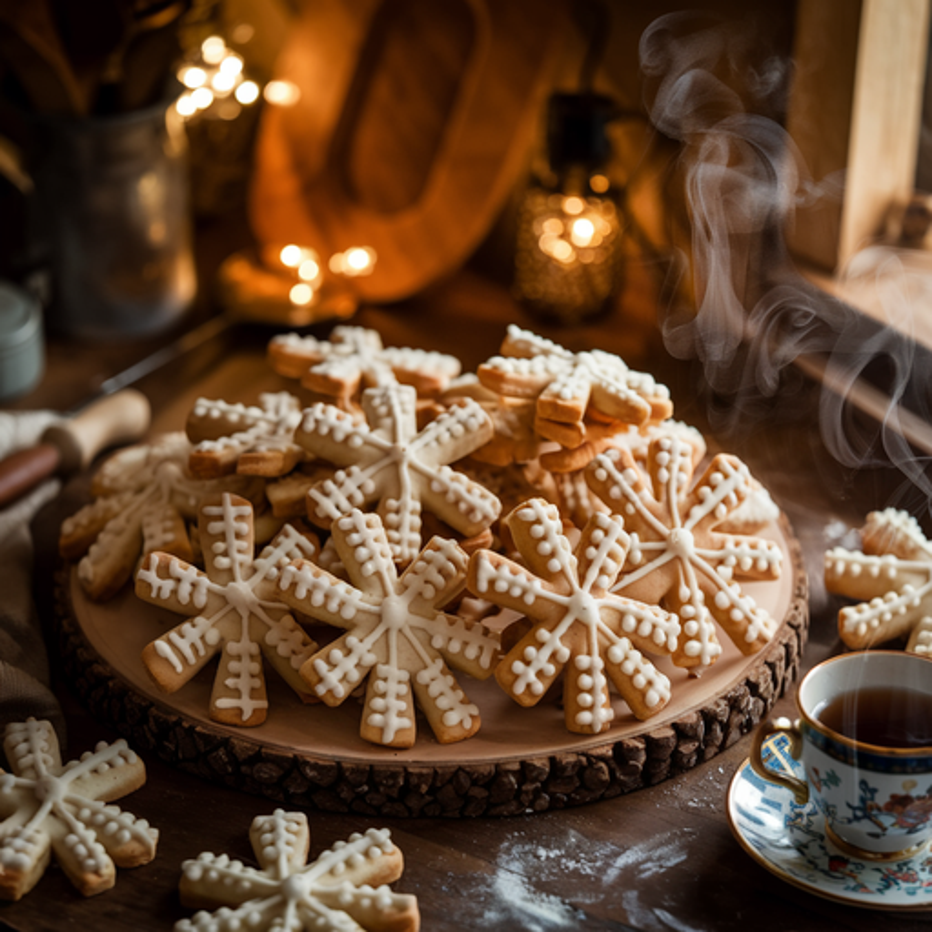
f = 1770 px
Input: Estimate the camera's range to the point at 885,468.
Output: 925 mm.
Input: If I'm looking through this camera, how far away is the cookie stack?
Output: That's 736 mm.
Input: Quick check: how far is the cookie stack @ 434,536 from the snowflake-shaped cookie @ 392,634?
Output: It comes to 53 mm.
